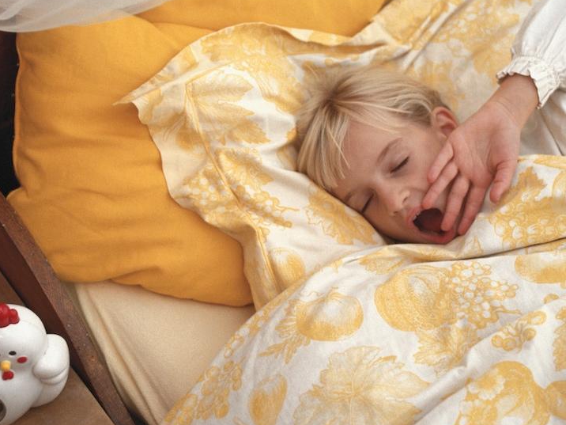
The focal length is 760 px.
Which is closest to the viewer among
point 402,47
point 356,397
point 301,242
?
point 356,397

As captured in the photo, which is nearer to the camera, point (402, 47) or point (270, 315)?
point (270, 315)

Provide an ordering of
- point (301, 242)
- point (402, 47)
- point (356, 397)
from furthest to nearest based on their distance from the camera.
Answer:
point (402, 47), point (301, 242), point (356, 397)

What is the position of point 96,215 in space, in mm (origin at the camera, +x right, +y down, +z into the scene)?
(-250, 4, 1021)

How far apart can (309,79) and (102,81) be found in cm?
32

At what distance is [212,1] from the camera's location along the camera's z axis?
112 cm

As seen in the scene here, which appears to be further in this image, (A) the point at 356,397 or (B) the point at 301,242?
(B) the point at 301,242

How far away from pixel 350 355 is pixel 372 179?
308mm

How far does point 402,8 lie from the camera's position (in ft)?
4.08

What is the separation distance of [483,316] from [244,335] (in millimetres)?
291

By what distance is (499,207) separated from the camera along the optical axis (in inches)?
39.8

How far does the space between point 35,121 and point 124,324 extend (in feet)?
1.00

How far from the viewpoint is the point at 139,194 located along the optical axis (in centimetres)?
103

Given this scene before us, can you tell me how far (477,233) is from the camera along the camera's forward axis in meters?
0.99

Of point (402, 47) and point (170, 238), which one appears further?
point (402, 47)

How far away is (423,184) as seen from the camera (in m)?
1.09

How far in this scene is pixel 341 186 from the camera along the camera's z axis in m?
1.11

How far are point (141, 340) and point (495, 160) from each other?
0.54 meters

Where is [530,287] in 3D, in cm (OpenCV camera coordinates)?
(29, 9, 90)

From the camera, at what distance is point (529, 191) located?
996mm

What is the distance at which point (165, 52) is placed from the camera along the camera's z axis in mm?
1073

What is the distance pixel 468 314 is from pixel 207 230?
1.22 ft

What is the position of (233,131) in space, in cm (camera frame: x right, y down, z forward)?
(-7, -11, 105)
